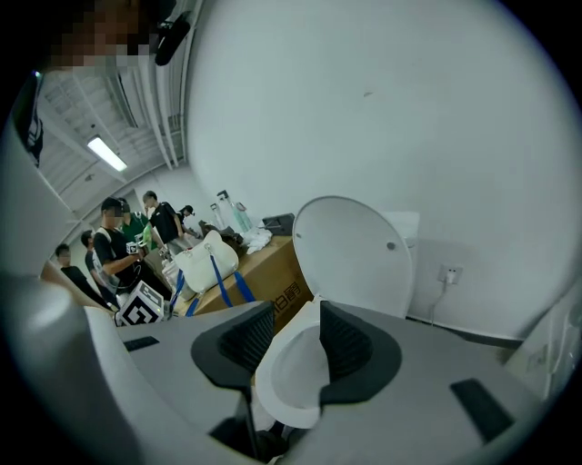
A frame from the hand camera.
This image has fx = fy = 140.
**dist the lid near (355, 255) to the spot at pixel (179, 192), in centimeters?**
Roughly 421.0 cm.

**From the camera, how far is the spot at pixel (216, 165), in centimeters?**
Roughly 137.2 cm.

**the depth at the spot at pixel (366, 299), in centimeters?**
Roughly 34.0 cm.

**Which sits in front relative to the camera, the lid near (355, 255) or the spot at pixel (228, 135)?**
The lid near (355, 255).

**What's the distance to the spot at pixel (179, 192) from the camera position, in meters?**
Roughly 2.922 m.

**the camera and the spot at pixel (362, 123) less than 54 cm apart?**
Yes.

